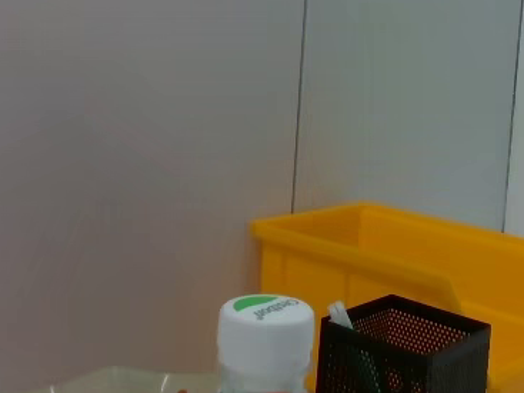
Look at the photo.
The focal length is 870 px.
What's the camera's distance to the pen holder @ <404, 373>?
45.2 cm
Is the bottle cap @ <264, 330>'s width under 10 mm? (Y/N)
N
